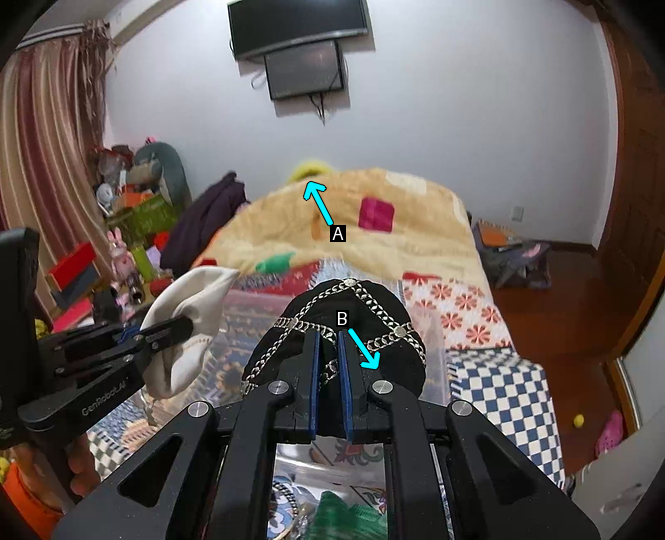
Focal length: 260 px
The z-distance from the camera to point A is 67.9 cm.
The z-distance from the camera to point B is 9.3 cm.
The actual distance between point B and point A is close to 65.5 cm.
